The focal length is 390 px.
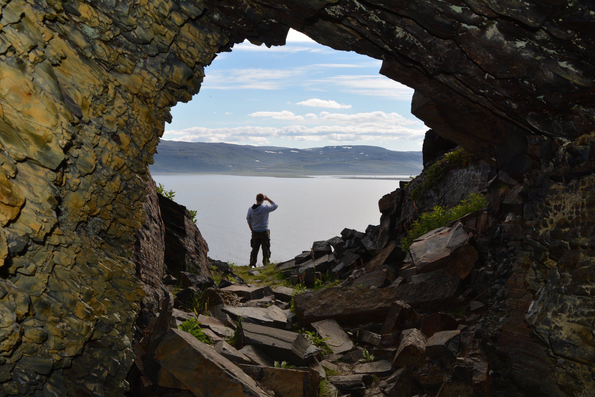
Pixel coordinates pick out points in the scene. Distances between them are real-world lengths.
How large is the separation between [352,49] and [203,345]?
3.50 metres

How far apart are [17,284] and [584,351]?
4.58 metres

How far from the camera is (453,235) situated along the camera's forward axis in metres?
6.46

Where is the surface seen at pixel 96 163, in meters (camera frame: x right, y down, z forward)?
(-1.68, -0.29, 3.23)

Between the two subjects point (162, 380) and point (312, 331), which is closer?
point (162, 380)

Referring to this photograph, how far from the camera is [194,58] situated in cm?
387

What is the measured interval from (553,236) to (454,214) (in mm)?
3854

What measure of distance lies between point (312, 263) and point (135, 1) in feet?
25.5

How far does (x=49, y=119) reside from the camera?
8.80 ft

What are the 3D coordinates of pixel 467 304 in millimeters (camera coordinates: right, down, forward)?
(2517, 1570, 5711)

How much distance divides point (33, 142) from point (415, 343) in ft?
14.2

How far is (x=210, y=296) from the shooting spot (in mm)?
6301

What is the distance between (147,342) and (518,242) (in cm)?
470

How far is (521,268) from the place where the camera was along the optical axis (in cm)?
466

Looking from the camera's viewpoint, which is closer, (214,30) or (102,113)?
(102,113)

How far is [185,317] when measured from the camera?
17.6 feet

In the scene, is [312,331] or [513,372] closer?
[513,372]

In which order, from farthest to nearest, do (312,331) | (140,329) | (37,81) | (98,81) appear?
(312,331) → (140,329) → (98,81) → (37,81)

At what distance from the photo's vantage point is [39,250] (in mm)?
2680

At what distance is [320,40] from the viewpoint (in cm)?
396

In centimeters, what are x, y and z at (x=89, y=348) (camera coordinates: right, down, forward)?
(-169, 122, 315)

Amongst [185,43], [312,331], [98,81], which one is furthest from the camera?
[312,331]

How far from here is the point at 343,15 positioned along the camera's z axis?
3.41m
